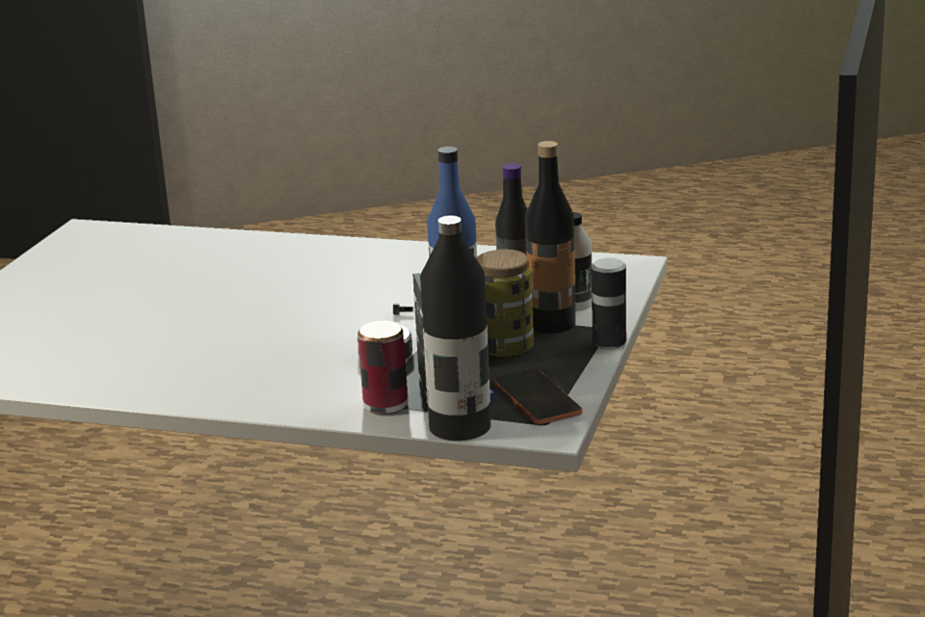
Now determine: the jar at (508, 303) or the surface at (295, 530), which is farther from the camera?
the surface at (295, 530)

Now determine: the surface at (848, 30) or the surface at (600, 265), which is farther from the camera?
the surface at (848, 30)

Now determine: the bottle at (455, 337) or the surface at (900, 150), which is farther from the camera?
the surface at (900, 150)

